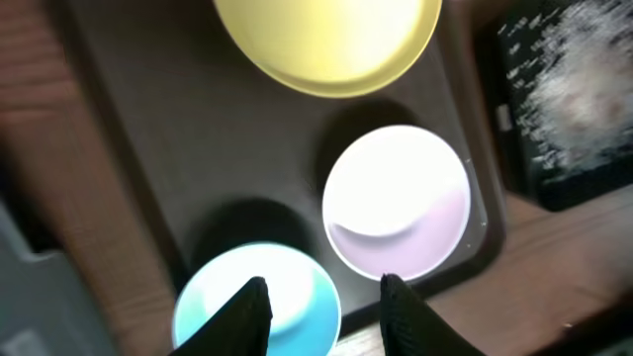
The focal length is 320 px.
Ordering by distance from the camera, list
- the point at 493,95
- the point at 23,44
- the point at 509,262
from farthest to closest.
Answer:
the point at 509,262 → the point at 493,95 → the point at 23,44

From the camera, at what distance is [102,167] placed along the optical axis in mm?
247

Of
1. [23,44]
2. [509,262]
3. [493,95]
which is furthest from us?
[509,262]

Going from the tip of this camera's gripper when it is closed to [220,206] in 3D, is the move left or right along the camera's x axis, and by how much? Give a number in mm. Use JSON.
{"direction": "left", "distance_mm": 80}

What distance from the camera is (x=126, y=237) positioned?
255 mm

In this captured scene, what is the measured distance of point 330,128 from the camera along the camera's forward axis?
0.28 metres

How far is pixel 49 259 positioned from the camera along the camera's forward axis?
230mm

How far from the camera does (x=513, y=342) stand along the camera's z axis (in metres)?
0.34

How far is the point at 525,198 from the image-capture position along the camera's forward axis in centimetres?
30.2

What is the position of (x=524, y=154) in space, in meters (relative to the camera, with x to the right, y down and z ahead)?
(0.183, -0.021, 0.284)

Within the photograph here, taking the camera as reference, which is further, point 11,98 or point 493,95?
point 493,95

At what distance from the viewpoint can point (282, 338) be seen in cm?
27.8

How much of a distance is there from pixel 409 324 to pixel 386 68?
0.24 m

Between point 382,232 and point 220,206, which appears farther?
point 382,232

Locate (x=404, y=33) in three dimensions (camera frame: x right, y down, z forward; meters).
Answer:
(0.073, -0.125, 0.275)

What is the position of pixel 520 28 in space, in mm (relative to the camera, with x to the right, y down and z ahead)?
(190, -142, 300)

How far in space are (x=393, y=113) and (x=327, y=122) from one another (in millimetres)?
60

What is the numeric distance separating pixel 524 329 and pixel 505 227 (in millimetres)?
121

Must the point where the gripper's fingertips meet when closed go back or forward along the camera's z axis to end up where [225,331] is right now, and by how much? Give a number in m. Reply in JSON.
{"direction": "back", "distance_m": 0.035}

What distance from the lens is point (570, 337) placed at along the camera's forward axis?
350 mm

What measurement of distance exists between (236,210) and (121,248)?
9.6 centimetres

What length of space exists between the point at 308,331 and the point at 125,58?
0.853ft

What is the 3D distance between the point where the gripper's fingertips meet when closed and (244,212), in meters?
0.18

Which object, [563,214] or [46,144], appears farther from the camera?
[563,214]

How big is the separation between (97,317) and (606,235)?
501 millimetres

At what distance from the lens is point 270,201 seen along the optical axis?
10.70 inches

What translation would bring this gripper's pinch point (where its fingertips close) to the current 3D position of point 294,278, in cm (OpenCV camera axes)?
(-2.0, 5.2, 18.1)
